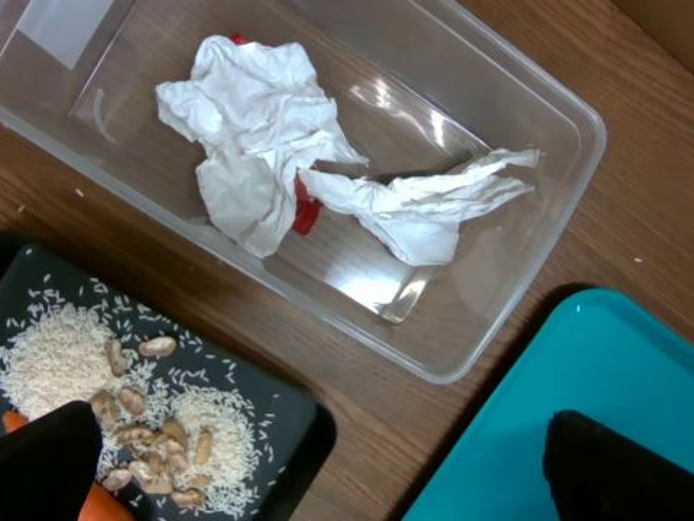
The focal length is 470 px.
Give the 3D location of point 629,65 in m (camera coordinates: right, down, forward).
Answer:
(0.228, -0.157, 0.388)

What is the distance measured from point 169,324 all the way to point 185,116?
0.482 ft

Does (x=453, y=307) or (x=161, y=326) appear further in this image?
(x=453, y=307)

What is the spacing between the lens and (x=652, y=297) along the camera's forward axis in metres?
0.406

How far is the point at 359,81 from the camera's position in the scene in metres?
0.354

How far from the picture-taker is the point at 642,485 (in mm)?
70

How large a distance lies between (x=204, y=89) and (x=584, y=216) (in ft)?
1.012

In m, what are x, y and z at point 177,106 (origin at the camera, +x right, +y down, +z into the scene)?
(-0.110, -0.099, 0.297)

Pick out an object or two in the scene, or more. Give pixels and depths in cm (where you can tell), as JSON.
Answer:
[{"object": "clear tub", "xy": [474, 307]}, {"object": "carrot", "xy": [101, 502]}, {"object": "red wrapper", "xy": [304, 214], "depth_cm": 31.8}]

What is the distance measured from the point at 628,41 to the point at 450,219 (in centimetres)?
22.0

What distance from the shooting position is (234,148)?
1.005 ft

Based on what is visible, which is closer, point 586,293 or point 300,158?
point 300,158

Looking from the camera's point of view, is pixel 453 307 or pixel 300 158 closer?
pixel 300 158

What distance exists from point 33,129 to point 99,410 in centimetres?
19.9

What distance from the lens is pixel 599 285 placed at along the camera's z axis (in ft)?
1.301

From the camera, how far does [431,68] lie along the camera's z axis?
0.341 m

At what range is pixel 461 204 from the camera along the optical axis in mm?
324

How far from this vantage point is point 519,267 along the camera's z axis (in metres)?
0.376
